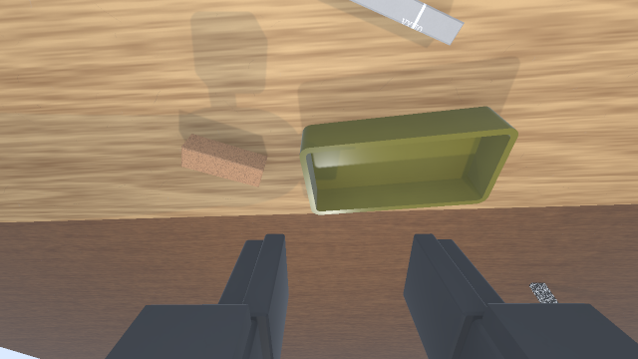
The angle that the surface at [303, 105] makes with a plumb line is 90°.
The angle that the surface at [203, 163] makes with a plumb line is 90°.
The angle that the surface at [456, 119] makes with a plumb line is 0°.
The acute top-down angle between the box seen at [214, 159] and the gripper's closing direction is 21°.
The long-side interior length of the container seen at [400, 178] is 140 mm.
